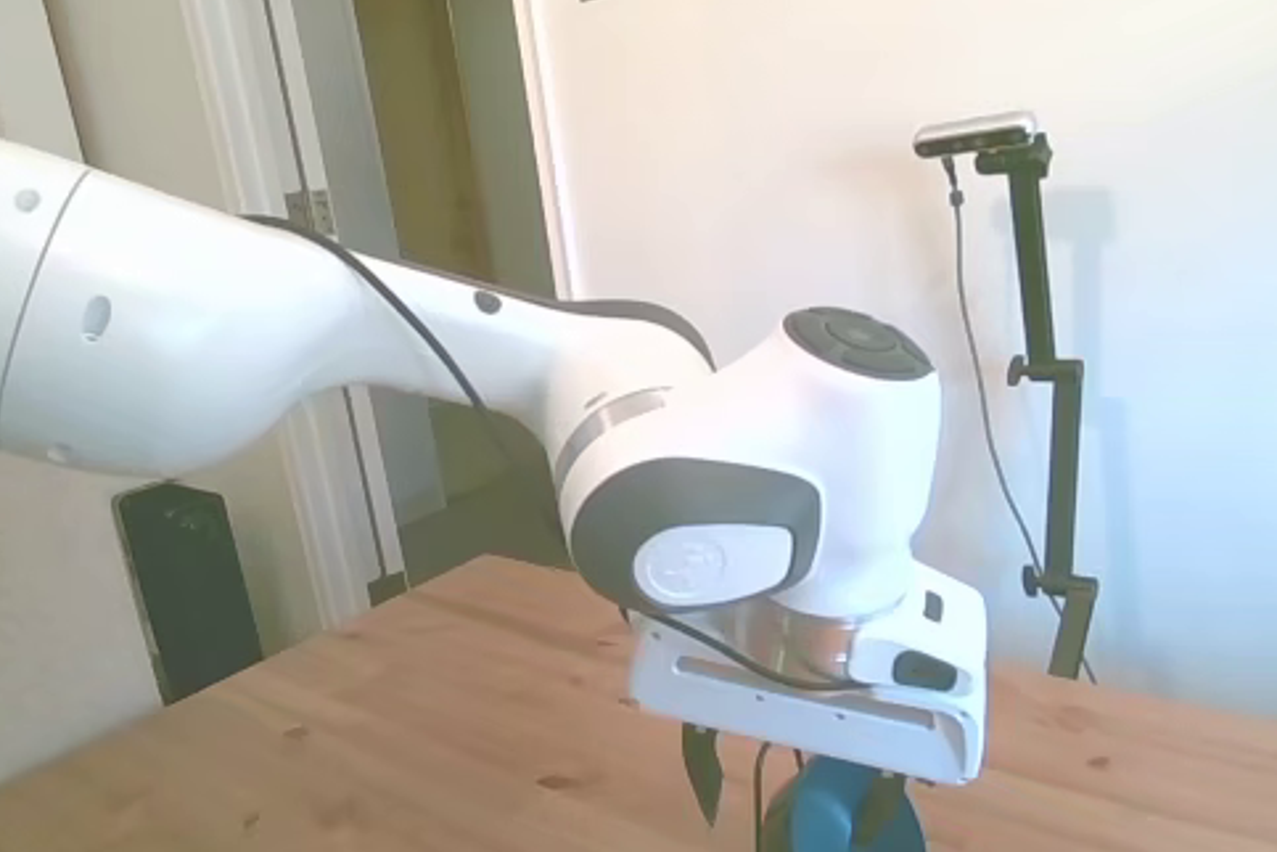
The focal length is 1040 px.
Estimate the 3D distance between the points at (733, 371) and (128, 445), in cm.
24.2
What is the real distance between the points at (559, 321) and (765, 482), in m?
0.150
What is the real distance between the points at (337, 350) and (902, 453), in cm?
25.1
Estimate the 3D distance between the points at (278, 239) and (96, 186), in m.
0.072
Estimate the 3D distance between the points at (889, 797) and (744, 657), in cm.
12.5
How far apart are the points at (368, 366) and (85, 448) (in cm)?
14.6
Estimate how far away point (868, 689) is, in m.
0.543
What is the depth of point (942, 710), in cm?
53.7
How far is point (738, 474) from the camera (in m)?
0.438
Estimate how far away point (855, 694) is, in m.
0.553
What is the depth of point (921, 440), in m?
0.458
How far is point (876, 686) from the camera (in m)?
0.529
